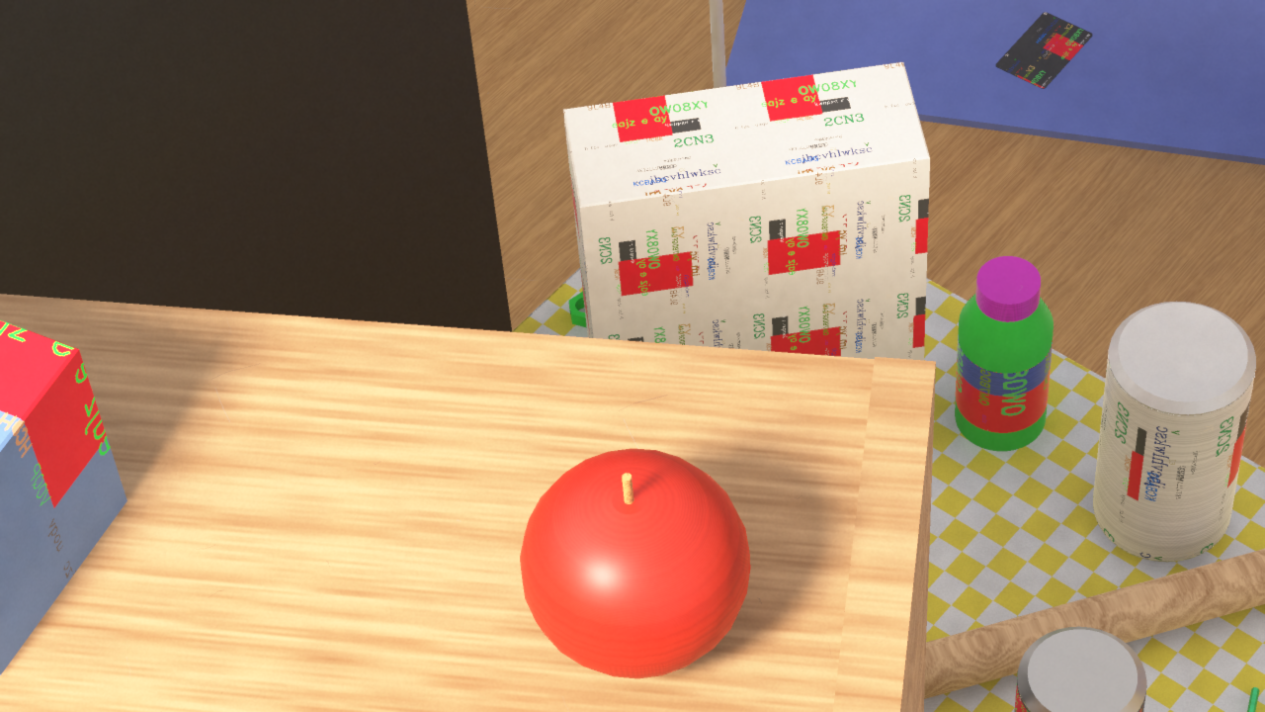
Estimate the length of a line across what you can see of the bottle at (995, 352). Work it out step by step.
Real span ~ 4.4 cm
Opposite edges: (957, 350), (1050, 356)
Span in the image = sqrt((1050 - 957)**2 + (356 - 350)**2) = 93 px
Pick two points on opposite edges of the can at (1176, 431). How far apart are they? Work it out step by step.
Real span ~ 6.5 cm
Opposite edges: (1101, 419), (1242, 443)
Span in the image = sqrt((1242 - 1101)**2 + (443 - 419)**2) = 143 px
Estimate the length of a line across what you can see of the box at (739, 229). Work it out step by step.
Real span ~ 15.8 cm
Opposite edges: (578, 247), (928, 209)
Span in the image = sqrt((928 - 578)**2 + (247 - 209)**2) = 352 px
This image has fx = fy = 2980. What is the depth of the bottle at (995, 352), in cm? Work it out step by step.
Depth = focal length * real span / span in the image = 2980 * 4.4 / 93 = 141.0 cm
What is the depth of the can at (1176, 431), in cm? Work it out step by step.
Depth = focal length * real span / span in the image = 2980 * 6.5 / 143 = 135.5 cm
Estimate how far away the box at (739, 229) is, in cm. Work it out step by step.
Depth = focal length * real span / span in the image = 2980 * 15.8 / 352 = 133.8 cm
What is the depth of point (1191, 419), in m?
1.33
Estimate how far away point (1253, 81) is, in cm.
271.7
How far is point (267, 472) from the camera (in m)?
0.85
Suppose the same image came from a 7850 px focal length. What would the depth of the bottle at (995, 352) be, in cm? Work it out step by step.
Depth = focal length * real span / span in the image = 7850 * 4.4 / 93 = 371.4 cm
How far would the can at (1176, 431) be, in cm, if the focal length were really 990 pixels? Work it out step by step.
Depth = focal length * real span / span in the image = 990 * 6.5 / 143 = 45.0 cm
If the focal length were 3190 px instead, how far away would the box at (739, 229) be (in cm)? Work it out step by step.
Depth = focal length * real span / span in the image = 3190 * 15.8 / 352 = 143.2 cm
